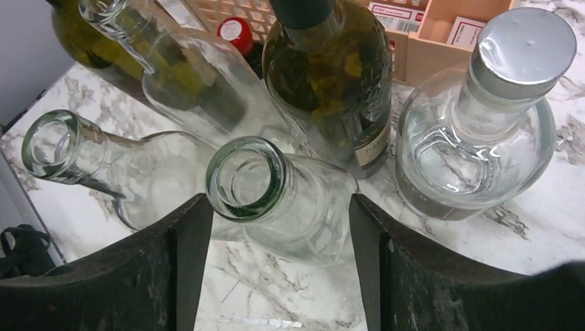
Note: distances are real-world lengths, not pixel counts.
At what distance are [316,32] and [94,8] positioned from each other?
0.101m

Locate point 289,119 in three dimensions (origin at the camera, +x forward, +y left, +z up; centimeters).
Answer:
(22.2, 0.2, 2.8)

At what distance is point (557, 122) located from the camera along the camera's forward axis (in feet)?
1.095

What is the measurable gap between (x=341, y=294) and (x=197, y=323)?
0.503ft

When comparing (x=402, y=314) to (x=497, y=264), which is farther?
(x=497, y=264)

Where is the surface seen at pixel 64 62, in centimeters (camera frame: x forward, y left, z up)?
(53.3, 34.0, 15.3)

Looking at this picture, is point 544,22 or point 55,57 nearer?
point 544,22

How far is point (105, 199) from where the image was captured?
0.442 meters

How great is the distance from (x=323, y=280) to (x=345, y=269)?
2.4cm

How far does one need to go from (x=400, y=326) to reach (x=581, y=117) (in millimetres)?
358

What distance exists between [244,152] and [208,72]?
0.125m

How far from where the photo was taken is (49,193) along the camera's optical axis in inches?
18.37

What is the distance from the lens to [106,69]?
0.266 meters

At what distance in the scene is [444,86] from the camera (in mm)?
216

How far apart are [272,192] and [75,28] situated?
20.7 centimetres

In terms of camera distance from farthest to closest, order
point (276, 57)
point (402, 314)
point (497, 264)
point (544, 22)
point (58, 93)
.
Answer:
point (58, 93), point (497, 264), point (276, 57), point (544, 22), point (402, 314)

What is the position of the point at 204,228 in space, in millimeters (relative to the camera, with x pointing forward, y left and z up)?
(136, 33, -23)

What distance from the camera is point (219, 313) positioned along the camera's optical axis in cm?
37.3

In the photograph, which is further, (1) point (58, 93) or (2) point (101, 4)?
(1) point (58, 93)

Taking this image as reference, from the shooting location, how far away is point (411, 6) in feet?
1.241

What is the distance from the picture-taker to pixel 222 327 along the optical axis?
36.9 cm

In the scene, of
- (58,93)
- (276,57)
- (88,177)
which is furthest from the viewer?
(58,93)

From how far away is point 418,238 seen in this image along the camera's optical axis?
9.8 cm
